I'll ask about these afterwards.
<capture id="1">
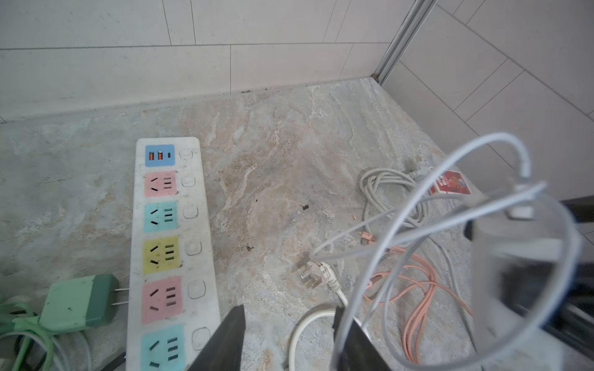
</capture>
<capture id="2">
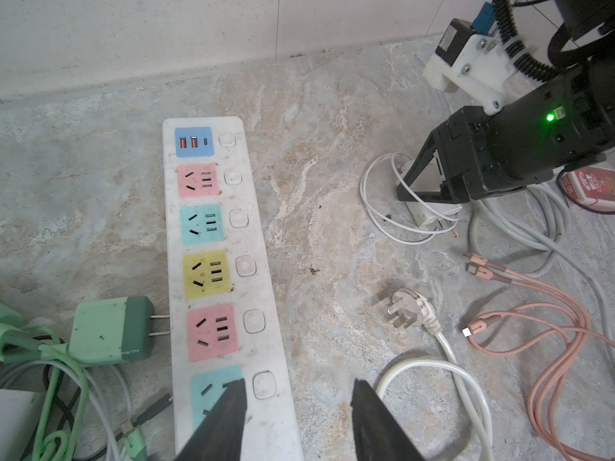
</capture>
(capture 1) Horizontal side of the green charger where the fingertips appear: right
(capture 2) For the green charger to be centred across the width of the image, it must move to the right.
